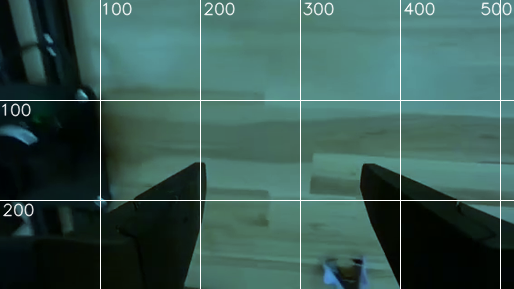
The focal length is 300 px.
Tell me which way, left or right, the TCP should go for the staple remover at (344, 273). right
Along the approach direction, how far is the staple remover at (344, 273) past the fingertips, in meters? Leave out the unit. 0.158
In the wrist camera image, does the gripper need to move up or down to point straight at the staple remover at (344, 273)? down
